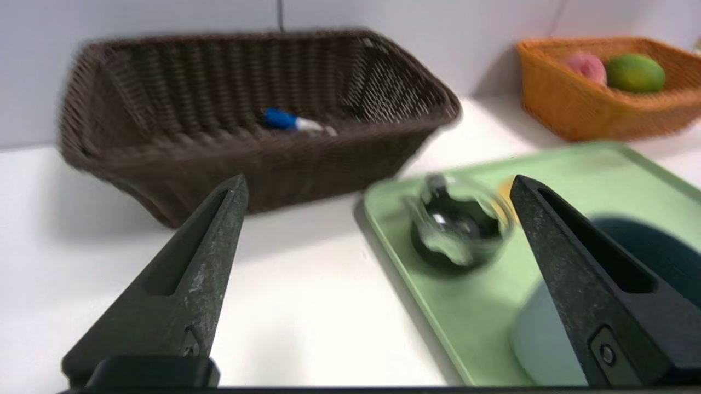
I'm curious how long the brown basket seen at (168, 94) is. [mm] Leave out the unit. 281
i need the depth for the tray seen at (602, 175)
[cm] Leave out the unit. 41.1
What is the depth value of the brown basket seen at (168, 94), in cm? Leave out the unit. 36.0
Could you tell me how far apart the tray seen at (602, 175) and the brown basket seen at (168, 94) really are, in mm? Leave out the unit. 492
